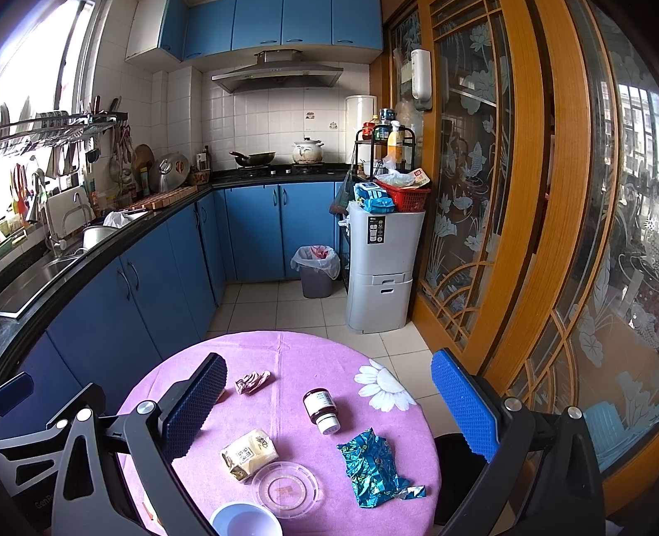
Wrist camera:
**Question:** From the camera's viewpoint, is the point at 287,421 closer in than the point at 517,121? (yes/no)
**Answer:** Yes.

**Question:** Say the depth of the point at 323,68. A rough figure will do.
**Answer:** Close to 132 cm.

**Question:** What's the distance to the point at 324,273 from the camera position? A rough figure will do.
**Answer:** Around 164 cm.

**Question:** Depth to the point at 289,488, please. A rough figure will do.
**Answer:** That's 24 cm.

**Question:** Compare the depth of the point at 500,362 and the point at 248,449. Which is farther?
**Answer:** The farther one is the point at 500,362.

**Question:** How far is the point at 324,273 from the point at 289,488? A rough figure will do.
**Answer:** The distance is about 143 cm.

